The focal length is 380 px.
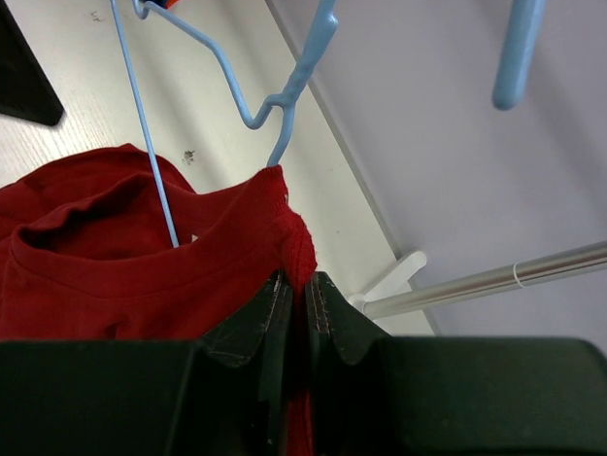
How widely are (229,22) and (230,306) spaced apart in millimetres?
542

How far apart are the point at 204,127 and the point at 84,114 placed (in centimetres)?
14.1

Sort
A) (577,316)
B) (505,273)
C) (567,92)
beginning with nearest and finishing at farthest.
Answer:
1. (505,273)
2. (567,92)
3. (577,316)

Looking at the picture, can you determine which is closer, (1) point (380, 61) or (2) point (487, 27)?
(2) point (487, 27)

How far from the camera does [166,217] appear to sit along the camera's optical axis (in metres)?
0.233

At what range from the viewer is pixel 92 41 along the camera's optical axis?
443mm

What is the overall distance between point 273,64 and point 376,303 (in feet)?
1.311

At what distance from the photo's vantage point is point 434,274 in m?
0.650

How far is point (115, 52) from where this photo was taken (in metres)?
0.456

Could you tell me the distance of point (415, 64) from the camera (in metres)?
0.540

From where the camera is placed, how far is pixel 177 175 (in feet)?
1.455

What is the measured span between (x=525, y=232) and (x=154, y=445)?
0.587m

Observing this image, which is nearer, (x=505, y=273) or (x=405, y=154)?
(x=505, y=273)

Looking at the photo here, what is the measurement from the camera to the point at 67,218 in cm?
24.3

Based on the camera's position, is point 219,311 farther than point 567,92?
No

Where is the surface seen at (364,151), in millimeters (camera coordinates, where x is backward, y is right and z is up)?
(-653, 104, 131)

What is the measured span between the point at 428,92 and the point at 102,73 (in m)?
0.426

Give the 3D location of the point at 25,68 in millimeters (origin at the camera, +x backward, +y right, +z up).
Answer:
(-180, -134, 77)

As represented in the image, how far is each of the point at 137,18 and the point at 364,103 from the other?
1.141ft

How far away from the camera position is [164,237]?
0.238 metres

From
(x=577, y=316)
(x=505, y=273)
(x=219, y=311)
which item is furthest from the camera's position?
(x=577, y=316)

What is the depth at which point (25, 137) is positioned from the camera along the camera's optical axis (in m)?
0.376

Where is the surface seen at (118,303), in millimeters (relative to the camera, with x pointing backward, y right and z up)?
(-198, -97, -40)
